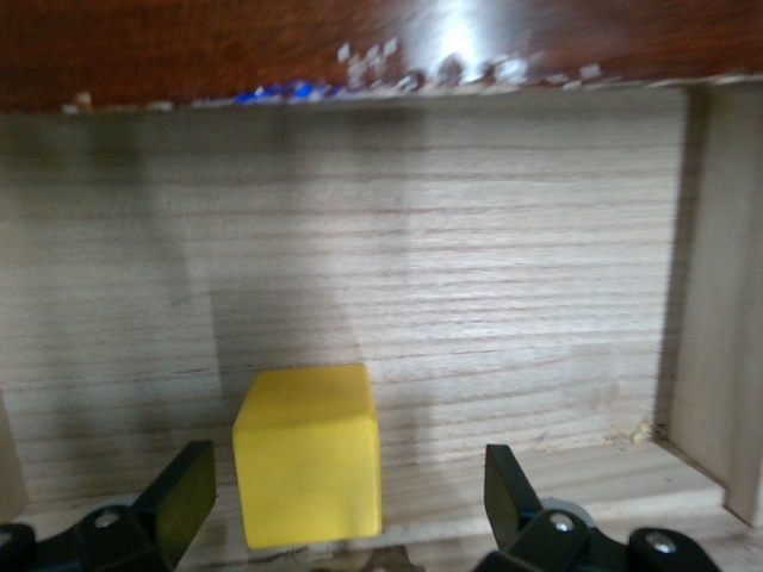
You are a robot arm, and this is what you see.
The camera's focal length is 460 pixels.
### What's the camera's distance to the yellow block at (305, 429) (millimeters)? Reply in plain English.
From the viewpoint of this photo, the yellow block at (305, 429) is 152 mm away.

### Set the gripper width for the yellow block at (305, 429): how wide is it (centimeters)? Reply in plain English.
The breadth of the yellow block at (305, 429) is about 4.7 cm.

